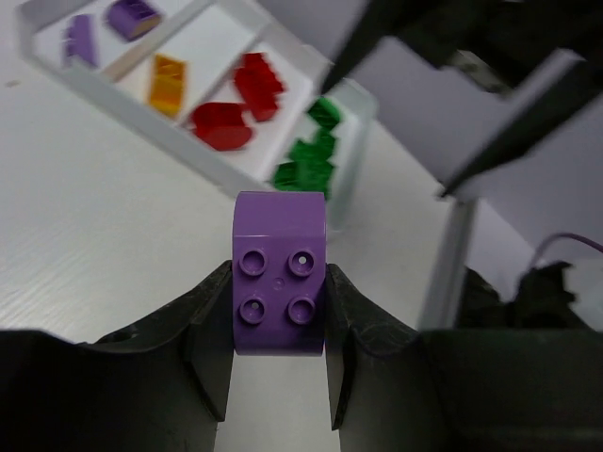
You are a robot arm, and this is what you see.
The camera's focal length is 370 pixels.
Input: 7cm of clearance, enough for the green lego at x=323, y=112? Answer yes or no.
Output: yes
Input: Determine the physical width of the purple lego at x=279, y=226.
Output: 3.2cm
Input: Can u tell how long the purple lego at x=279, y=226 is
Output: 5.8cm
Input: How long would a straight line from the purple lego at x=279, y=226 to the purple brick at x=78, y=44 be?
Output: 32.8cm
